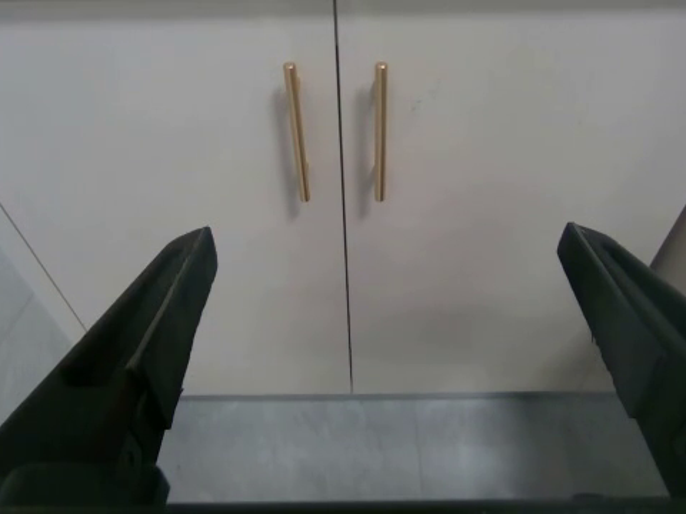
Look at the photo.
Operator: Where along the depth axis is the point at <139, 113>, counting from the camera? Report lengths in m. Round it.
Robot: ~0.46 metres
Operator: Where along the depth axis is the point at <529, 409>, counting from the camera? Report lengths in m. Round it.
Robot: ~0.92 metres
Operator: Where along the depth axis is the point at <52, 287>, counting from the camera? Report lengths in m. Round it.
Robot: ~0.64 metres
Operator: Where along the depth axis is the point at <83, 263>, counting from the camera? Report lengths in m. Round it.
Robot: ~0.61 metres
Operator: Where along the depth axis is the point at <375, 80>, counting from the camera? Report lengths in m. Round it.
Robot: ~0.43 metres
